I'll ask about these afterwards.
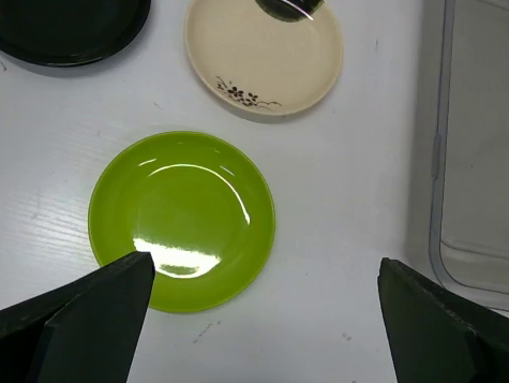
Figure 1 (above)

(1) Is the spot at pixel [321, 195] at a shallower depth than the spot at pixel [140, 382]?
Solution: no
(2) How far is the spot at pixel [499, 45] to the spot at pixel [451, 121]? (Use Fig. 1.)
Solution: 12.1 cm
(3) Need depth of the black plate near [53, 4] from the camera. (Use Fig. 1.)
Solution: 38.1 cm
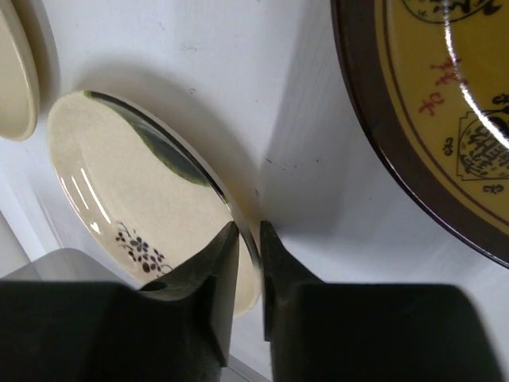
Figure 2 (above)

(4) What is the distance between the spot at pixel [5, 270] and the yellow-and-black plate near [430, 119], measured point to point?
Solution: 61.5 cm
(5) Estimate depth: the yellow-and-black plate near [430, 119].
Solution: 8.0 cm
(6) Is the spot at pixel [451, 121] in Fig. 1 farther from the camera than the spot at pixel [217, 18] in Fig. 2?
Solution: yes
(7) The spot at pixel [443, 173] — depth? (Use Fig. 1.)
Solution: 42.0 cm
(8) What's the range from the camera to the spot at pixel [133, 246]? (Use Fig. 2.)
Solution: 21.9 cm
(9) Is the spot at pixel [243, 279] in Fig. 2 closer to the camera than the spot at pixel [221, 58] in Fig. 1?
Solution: yes
